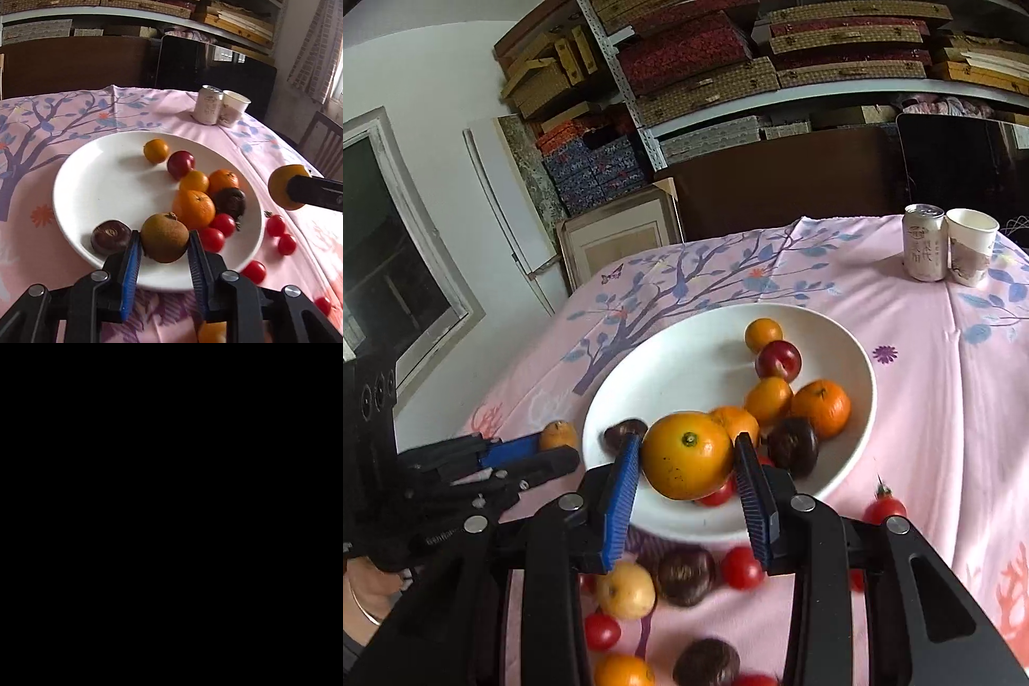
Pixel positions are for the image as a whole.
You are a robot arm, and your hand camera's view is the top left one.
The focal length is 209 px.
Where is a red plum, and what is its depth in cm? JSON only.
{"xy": [181, 164], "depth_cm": 28.1}
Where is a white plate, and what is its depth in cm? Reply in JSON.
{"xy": [99, 180], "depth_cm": 26.7}
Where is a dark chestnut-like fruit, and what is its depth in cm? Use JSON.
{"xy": [229, 200], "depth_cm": 24.2}
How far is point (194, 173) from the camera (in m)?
0.265
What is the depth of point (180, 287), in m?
0.154
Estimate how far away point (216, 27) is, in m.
0.998
